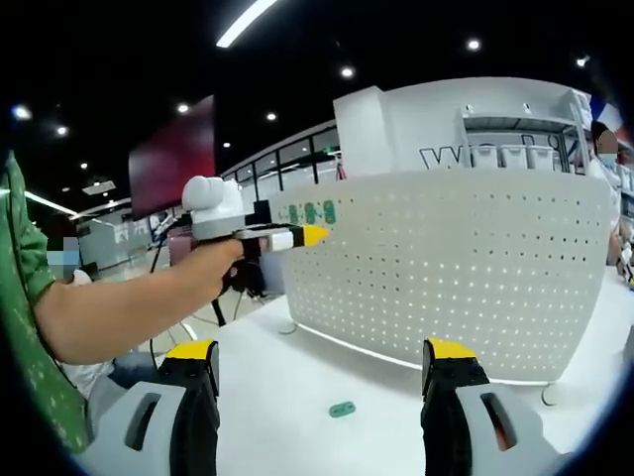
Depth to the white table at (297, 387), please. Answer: approximately 348 mm
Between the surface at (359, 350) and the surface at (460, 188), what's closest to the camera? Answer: the surface at (460, 188)
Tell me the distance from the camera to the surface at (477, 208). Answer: approximately 222 mm
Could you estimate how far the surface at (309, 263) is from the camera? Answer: approximately 471 mm
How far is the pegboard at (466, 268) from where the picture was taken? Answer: approximately 252 mm
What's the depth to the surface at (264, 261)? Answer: approximately 2569 mm
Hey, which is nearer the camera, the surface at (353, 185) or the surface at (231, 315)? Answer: the surface at (353, 185)
